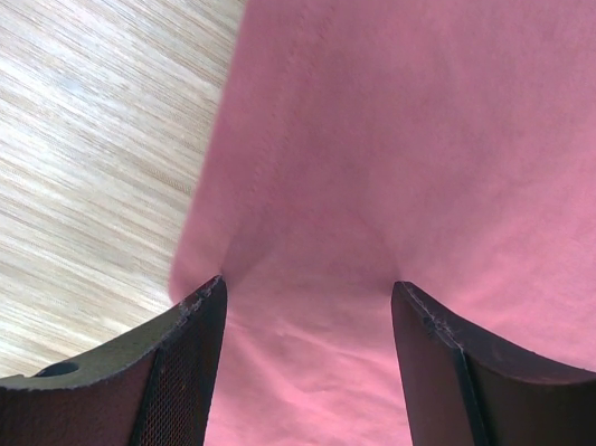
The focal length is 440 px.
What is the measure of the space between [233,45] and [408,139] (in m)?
0.059

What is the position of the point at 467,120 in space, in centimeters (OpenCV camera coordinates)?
(5.3, -3.2, 13.4)

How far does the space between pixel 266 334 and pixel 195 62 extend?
0.097 m

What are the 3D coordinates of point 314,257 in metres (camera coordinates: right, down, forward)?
(0.006, 0.012, 0.152)

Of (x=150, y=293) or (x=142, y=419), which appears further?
(x=150, y=293)

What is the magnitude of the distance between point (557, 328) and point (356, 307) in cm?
8.3

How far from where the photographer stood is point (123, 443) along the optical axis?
0.225ft

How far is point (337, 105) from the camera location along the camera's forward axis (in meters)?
0.131

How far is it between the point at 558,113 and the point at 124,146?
0.134m

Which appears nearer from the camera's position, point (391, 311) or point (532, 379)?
point (532, 379)

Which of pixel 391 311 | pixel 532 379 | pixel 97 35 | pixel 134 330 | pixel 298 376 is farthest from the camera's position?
pixel 298 376

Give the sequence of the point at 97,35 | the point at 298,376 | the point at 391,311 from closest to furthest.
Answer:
the point at 97,35 → the point at 391,311 → the point at 298,376

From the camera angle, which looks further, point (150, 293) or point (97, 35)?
point (150, 293)

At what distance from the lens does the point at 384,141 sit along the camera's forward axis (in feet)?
0.446

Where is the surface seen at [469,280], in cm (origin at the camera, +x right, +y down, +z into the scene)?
(6.3, 2.1, 15.7)

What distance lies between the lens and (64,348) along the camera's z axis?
16.4 cm

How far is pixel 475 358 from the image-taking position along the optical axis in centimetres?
7.7

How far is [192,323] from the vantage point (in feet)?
0.355

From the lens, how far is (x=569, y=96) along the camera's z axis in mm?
132

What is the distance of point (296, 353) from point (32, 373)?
0.328ft

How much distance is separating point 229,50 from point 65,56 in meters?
0.045

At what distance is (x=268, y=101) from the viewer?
0.130 meters

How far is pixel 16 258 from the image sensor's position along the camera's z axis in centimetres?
14.9
